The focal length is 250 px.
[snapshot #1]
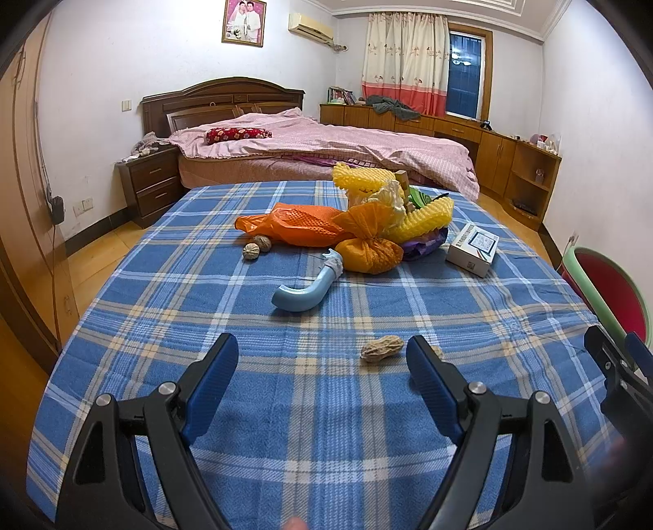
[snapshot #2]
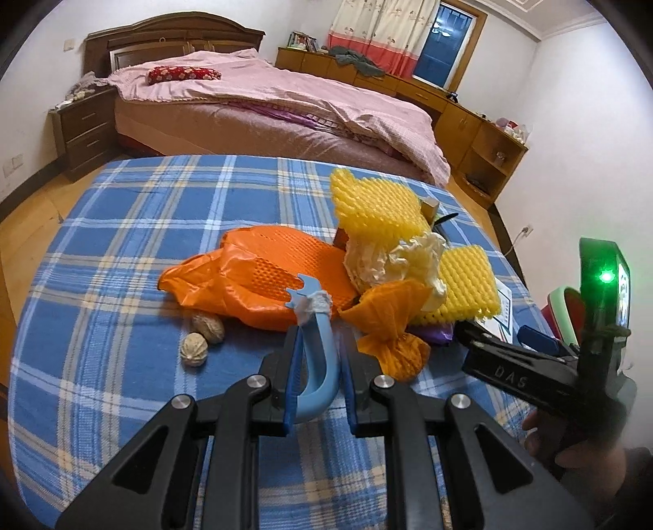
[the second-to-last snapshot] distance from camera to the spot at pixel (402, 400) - 12.7 cm
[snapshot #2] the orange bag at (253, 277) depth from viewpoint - 14.3 cm
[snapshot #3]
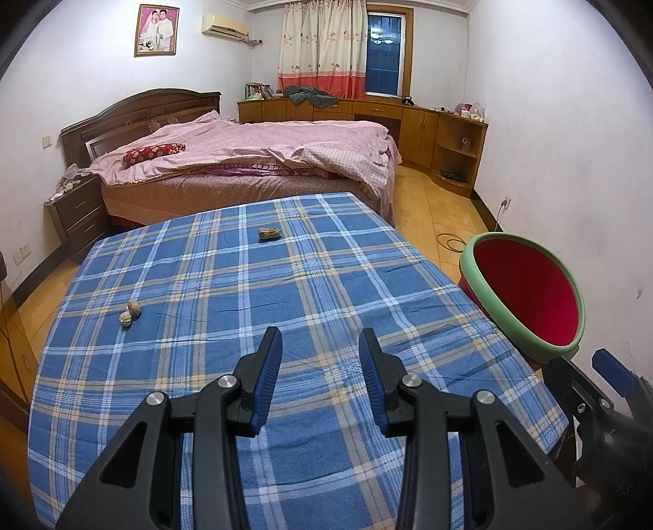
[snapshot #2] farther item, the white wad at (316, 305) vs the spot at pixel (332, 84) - the spot at pixel (332, 84)
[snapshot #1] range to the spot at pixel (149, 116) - 136.0 cm
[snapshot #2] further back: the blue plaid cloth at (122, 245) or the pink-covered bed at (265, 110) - the pink-covered bed
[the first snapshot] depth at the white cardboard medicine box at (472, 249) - 23.3 cm
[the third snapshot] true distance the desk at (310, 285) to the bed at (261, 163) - 83.8 cm
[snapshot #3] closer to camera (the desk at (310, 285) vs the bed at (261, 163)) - the desk
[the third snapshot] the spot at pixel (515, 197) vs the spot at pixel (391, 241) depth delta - 88.0 cm
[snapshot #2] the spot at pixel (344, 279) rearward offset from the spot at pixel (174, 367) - 5.4 cm
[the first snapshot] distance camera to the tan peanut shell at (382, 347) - 14.7 cm
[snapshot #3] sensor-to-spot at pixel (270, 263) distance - 31.6 cm
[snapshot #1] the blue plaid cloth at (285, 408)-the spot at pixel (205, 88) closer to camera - the blue plaid cloth at (285, 408)
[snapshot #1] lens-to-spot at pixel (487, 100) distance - 221.5 cm
